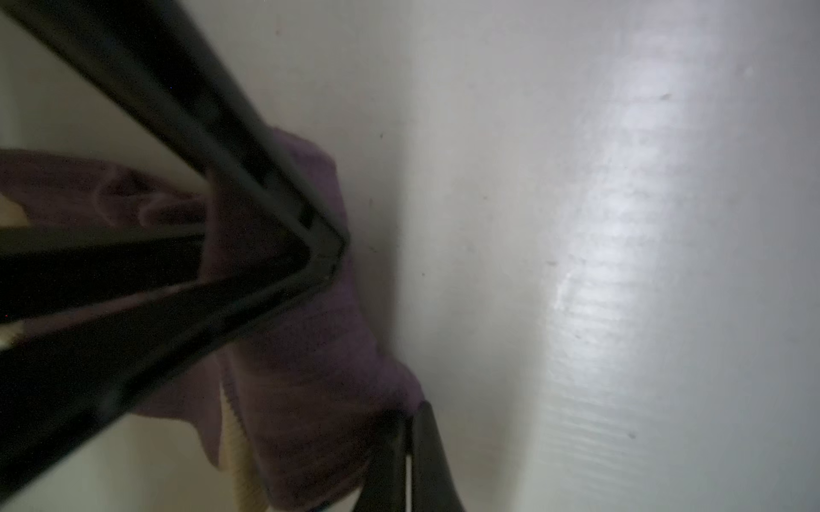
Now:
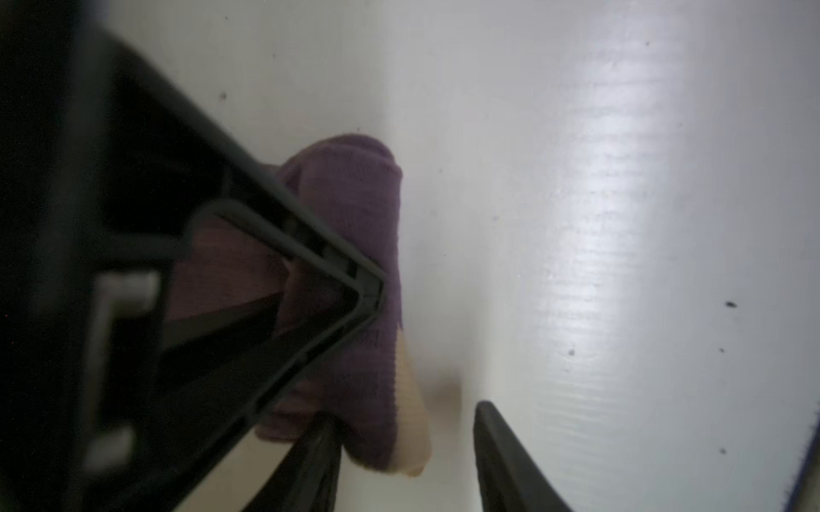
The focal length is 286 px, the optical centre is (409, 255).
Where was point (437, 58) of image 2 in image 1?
[488, 49]
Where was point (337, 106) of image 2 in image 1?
[353, 105]
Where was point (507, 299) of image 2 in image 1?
[553, 361]
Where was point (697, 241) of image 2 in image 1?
out of view
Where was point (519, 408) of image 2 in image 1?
[555, 486]
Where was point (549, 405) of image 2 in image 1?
[594, 488]
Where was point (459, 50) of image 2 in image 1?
[520, 39]
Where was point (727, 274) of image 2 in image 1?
out of view
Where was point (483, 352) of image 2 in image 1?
[517, 418]
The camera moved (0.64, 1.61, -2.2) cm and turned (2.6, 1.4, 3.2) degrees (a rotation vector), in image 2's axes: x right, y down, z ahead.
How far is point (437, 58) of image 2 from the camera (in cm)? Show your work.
In image 1: (488, 49)
Lens distortion: small, but non-square pixels can throw off triangulation
Estimated depth ≈ 9.7 cm
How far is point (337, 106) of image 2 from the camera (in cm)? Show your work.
In image 1: (353, 105)
Lens distortion: small, but non-square pixels can throw off triangulation
Estimated depth ≈ 10.8 cm
